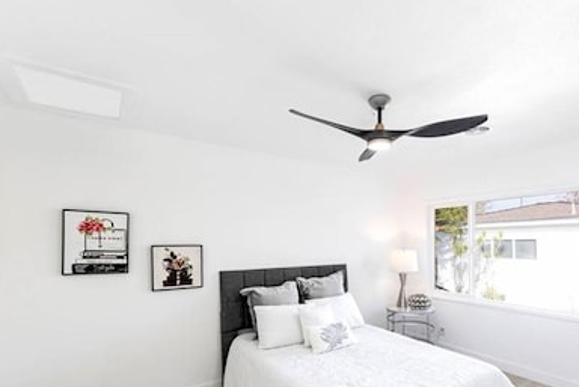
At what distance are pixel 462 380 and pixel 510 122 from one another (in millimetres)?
1980

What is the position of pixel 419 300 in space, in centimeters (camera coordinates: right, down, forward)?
(164, 133, 369)

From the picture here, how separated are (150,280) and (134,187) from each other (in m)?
0.79

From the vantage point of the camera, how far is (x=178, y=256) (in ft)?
9.89

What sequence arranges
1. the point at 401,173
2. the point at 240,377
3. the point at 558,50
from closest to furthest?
the point at 558,50
the point at 240,377
the point at 401,173

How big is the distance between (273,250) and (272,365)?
4.35 ft

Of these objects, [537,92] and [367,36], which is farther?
[537,92]

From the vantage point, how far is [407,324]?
3853 mm

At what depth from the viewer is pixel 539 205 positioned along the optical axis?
304cm

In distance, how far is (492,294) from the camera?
3323 mm

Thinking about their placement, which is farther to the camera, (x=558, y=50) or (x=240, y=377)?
(x=240, y=377)

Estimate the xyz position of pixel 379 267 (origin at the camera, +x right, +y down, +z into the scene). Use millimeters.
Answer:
(1249, 1019, 4168)

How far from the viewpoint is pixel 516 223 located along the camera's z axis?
127 inches

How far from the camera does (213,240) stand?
3.19 m

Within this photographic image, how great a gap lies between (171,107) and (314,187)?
1773 millimetres

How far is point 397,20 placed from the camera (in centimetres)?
146

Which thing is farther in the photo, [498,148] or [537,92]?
[498,148]

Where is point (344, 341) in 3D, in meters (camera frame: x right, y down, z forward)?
(0.48, 1.24, 2.54)

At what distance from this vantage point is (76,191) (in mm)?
2744

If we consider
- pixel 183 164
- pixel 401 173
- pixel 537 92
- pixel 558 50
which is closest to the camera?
pixel 558 50

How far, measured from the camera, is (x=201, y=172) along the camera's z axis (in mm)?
3211

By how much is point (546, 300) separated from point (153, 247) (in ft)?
12.4

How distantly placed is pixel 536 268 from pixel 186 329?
3520 mm
